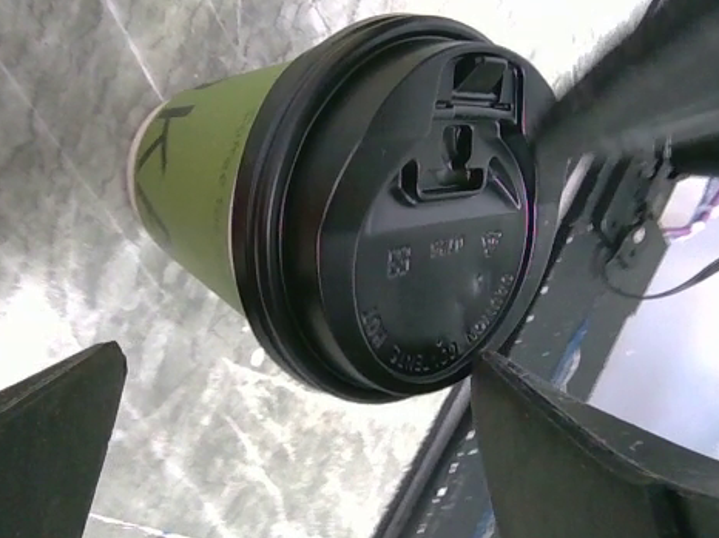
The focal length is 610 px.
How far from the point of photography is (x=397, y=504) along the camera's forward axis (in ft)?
1.14

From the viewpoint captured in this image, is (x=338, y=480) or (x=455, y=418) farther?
(x=455, y=418)

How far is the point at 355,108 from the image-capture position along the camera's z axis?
117 mm

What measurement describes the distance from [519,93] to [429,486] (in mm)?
287

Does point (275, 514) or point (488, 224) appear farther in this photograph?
point (275, 514)

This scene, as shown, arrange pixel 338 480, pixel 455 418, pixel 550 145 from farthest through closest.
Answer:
pixel 455 418
pixel 338 480
pixel 550 145

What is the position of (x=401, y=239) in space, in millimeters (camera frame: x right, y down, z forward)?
(9, -6, 125)

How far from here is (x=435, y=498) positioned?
14.43 inches

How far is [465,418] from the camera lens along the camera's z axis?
0.37m

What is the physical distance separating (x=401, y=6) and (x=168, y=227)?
160 millimetres

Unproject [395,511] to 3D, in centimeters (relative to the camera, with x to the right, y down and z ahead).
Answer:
(2.1, 14.0, 34.6)

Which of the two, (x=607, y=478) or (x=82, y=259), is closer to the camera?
(x=607, y=478)

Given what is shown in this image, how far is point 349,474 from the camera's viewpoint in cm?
31.2

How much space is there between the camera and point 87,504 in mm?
124

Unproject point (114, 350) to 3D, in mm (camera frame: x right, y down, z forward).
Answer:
(-60, 20, 144)

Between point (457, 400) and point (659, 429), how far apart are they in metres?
0.31

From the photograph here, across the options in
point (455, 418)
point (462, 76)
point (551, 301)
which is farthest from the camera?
point (551, 301)

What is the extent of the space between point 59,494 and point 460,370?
0.302ft

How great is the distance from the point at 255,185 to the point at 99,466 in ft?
0.24

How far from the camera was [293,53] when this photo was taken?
0.787 feet

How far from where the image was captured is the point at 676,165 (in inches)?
17.15

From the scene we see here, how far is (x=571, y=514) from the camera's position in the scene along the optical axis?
0.299 ft

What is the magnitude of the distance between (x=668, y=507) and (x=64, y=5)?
7.97 inches
